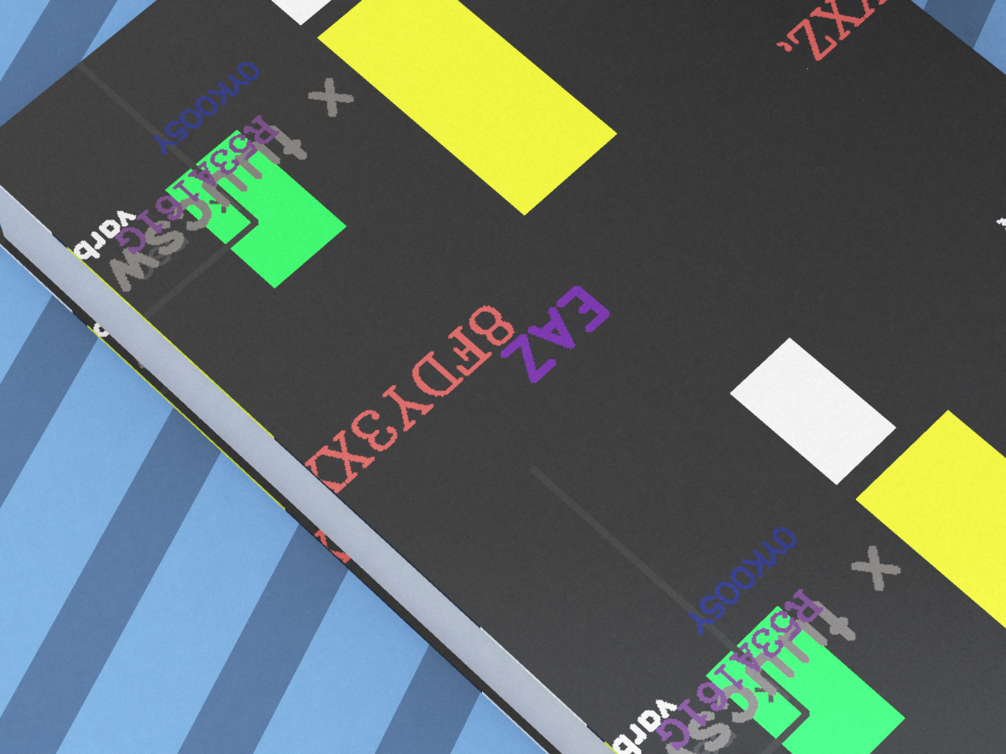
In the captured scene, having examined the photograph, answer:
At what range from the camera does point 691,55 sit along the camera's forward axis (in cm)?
57.1

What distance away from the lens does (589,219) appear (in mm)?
557

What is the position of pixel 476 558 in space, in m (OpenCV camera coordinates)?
(-0.004, 0.029, 0.528)

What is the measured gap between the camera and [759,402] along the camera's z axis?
1.774 ft

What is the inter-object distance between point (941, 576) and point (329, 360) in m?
0.11

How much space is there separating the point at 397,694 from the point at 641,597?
50mm

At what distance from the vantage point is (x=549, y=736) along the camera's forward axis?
0.54 meters

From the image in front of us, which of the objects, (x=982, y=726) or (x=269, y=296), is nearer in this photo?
(x=982, y=726)

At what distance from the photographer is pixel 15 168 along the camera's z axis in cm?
56.2

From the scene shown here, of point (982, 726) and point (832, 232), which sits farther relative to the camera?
point (832, 232)

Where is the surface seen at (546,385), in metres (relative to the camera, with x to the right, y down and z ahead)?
(0.007, 0.001, 0.542)

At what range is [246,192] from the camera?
559 mm

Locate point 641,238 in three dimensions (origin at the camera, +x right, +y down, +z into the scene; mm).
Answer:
(24, -24, 555)

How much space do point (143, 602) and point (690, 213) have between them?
0.11 metres

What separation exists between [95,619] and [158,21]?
0.11 metres

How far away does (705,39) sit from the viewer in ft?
1.88

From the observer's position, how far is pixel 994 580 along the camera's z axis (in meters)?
0.53

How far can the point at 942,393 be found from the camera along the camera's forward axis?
54.1 centimetres

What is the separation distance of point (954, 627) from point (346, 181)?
12.9 cm

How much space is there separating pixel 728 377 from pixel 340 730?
88 mm
